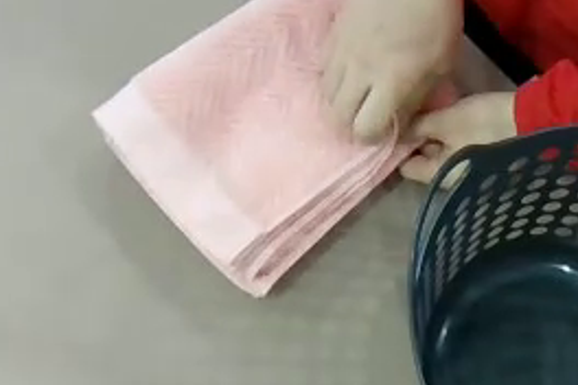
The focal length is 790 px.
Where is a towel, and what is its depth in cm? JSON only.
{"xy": [226, 134], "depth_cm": 59.7}
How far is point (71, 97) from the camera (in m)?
0.658
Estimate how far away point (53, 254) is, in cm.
62.3
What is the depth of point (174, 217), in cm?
58.3
